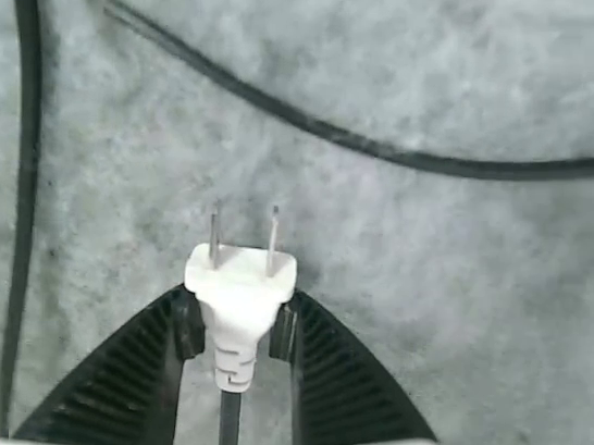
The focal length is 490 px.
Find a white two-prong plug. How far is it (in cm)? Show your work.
Location: (242, 285)
Endpoints: (186, 269), (276, 312)
Size in pixels = √((276 - 186)² + (312 - 269)²) = 100 px
Physical size ≈ 2.5 cm
Distance = focal length · physical size / size in pixels = 490 · 2.5 / 100 = 12.2 cm
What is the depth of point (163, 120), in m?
0.113
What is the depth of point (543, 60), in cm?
9.7
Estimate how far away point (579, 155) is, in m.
0.104
